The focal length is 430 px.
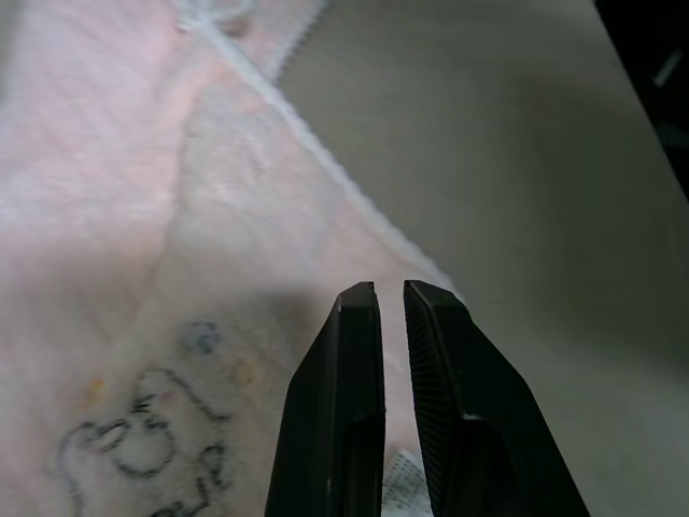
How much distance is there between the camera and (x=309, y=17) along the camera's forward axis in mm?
253

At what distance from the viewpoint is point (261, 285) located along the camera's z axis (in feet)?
0.536

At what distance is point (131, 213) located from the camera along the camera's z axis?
17.4 centimetres

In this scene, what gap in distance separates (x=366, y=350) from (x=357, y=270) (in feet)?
0.339

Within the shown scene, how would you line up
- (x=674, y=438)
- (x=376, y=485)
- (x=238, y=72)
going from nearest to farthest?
(x=376, y=485)
(x=674, y=438)
(x=238, y=72)

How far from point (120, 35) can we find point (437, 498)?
254 millimetres

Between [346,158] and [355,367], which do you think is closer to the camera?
[355,367]

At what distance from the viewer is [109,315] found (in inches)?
6.08

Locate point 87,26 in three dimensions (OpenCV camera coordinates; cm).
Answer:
(-13.4, -12.3, 21.9)

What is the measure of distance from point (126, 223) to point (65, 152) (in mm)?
50

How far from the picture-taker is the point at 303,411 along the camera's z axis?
0.064 meters

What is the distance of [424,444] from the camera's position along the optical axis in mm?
75

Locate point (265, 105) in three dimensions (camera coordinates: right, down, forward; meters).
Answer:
(-0.040, -0.079, 0.216)

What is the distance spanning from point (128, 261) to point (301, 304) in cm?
7.0

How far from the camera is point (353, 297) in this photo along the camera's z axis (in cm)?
8.5

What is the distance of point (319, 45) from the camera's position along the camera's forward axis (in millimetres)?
242

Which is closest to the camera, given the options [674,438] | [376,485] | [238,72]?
[376,485]

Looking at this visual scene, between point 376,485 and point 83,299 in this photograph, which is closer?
point 376,485

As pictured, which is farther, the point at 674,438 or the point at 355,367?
the point at 674,438

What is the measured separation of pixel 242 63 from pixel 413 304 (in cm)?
19.3

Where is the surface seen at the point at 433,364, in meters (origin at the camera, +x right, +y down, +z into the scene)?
(0.015, 0.017, 0.071)

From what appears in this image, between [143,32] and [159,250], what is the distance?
132 millimetres

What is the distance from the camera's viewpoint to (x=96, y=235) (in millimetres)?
169
